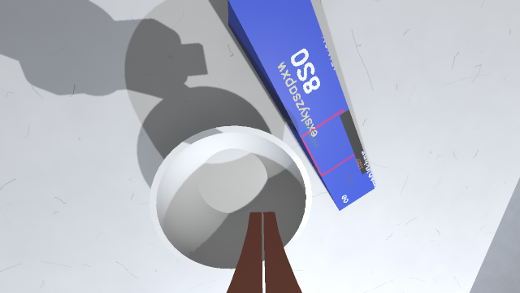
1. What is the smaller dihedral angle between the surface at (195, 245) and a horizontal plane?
73 deg.
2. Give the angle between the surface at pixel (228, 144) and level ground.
49 deg.
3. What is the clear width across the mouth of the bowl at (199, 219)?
108 millimetres.
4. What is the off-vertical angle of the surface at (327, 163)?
76 deg.
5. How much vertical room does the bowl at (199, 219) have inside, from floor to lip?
45 millimetres.
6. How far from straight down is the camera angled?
15 deg.
